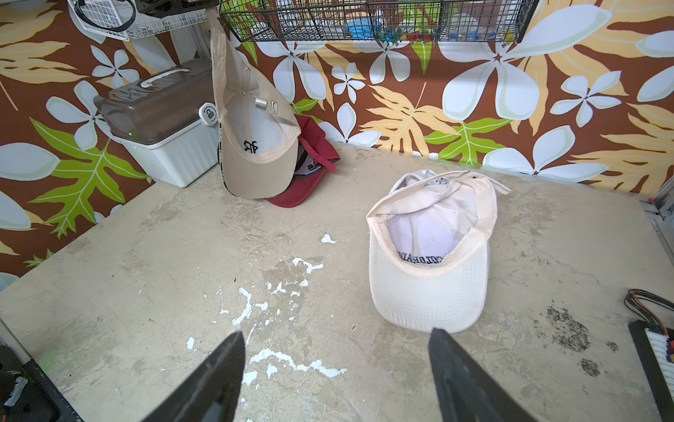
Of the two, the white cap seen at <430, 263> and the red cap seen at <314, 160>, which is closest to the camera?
the white cap
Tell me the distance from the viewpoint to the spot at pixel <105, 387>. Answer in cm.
approx. 33.8cm
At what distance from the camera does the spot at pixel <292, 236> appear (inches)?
approx. 19.5in
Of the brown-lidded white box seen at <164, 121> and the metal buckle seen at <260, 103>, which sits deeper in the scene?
the brown-lidded white box
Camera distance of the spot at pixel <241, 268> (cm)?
approx. 45.3cm
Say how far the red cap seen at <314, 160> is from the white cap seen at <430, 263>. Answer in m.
approx. 0.356m
